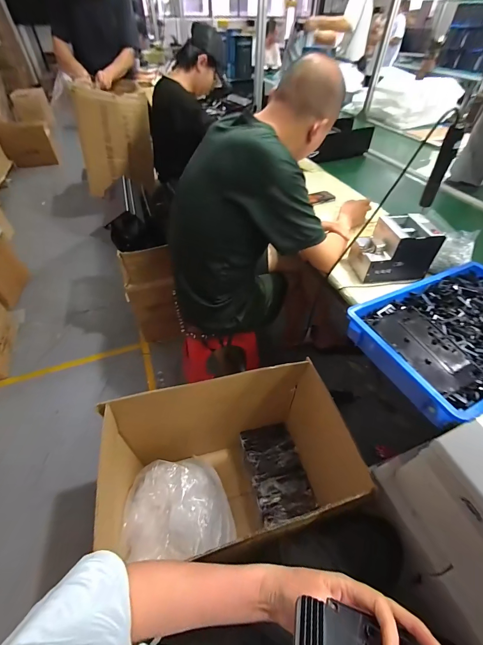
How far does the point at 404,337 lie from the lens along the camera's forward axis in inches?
22.55

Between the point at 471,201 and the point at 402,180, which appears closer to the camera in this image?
the point at 471,201

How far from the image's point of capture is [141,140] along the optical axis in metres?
1.74

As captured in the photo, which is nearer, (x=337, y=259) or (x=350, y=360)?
(x=337, y=259)

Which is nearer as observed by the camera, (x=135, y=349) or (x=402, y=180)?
(x=402, y=180)

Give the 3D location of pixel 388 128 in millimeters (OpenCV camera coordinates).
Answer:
(999, -1318, 1901)

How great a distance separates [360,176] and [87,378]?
182.2 centimetres

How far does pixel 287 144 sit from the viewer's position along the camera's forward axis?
76.3 cm

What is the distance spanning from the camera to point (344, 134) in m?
1.53

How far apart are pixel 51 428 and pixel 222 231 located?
1238mm

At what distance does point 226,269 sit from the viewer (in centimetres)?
86.1

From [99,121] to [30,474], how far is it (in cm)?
184.1

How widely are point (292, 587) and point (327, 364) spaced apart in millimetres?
1117

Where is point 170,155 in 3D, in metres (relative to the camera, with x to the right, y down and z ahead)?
(-0.349, -0.819, 1.369)

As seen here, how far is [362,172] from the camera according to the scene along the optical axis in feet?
5.10

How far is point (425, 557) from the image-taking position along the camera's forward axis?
0.56m

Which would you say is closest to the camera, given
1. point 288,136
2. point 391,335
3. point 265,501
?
point 391,335

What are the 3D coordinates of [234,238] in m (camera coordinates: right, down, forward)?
(-0.020, -0.246, 0.813)

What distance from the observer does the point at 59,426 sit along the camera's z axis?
1.33 metres

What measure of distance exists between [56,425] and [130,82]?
2.04 meters

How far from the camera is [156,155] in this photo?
1.50m

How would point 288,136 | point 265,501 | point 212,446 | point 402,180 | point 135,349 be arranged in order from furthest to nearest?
point 135,349
point 402,180
point 212,446
point 265,501
point 288,136

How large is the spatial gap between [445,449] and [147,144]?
206.9 centimetres
